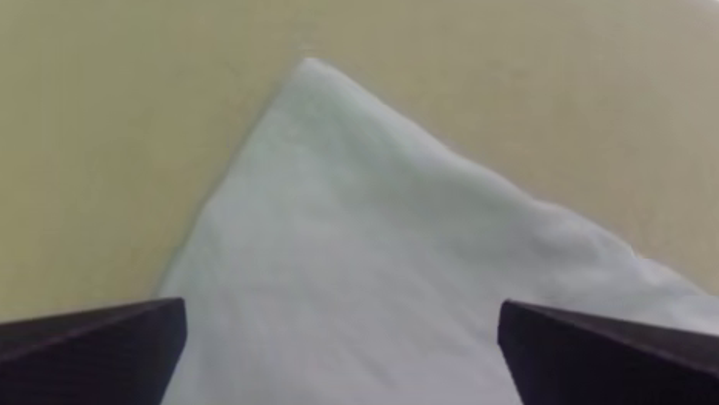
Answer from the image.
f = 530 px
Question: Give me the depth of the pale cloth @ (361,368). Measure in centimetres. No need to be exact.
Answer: 21 centimetres.

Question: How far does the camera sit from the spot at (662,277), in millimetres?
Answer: 250 millimetres.

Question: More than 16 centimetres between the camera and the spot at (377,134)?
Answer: Yes.

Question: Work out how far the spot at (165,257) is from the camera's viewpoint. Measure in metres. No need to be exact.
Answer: 0.21 metres.

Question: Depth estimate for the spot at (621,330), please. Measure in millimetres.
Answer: 74 millimetres.

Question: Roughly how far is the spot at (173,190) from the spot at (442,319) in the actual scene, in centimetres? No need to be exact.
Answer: 13 centimetres.

